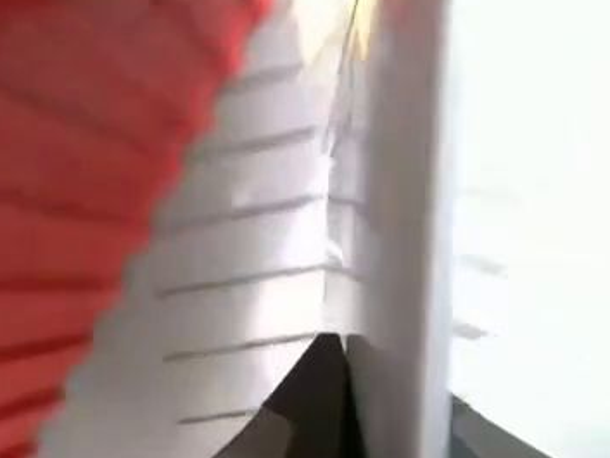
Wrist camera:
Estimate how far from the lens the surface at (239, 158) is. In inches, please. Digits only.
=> 11.0
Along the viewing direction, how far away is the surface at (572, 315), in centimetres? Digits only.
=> 25.6
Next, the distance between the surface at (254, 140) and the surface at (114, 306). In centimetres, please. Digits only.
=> 10.9
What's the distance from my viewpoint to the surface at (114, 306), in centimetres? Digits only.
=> 28.1
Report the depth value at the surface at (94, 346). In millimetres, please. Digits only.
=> 280
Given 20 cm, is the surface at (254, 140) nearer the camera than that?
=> No.
